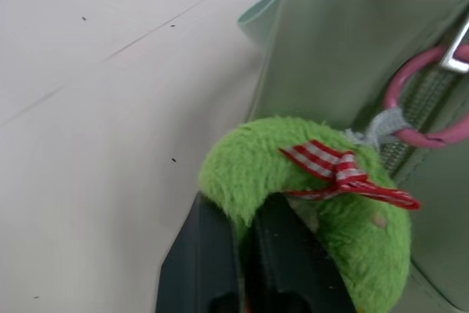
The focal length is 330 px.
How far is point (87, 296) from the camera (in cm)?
15.9
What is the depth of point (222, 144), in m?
0.080
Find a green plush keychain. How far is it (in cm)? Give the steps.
Position in the image: (336, 181)
Edge pixels: (225, 137), (408, 265)
Size in pixels = sqrt((408 - 225)^2 + (265 - 137)^2) = 223 px
True size: about 5.4 cm
Distance from the camera = focal length * true size / size in pixels = 330 * 5.4 / 223 = 8.0 cm
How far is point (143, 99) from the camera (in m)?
0.236
